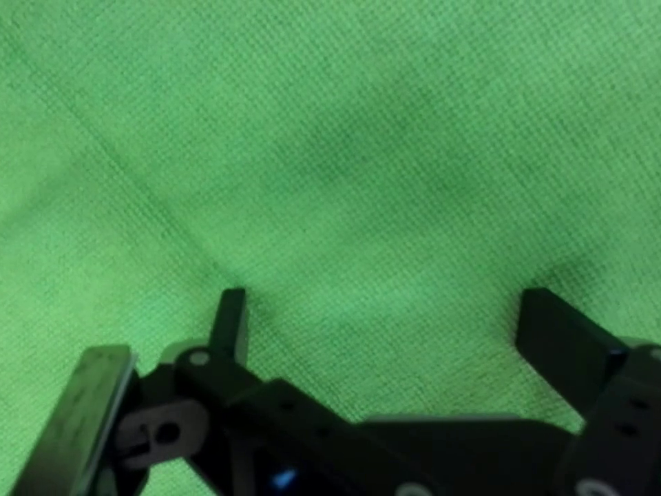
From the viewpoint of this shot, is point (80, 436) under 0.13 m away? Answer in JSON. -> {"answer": true}
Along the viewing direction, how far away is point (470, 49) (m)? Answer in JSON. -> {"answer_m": 0.138}
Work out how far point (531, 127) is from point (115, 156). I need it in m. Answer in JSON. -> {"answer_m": 0.119}
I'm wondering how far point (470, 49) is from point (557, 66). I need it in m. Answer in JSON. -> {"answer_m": 0.023}
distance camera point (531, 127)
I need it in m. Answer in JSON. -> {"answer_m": 0.143}
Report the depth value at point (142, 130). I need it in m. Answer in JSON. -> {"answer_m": 0.144}
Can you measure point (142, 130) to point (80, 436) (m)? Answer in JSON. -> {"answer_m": 0.090}
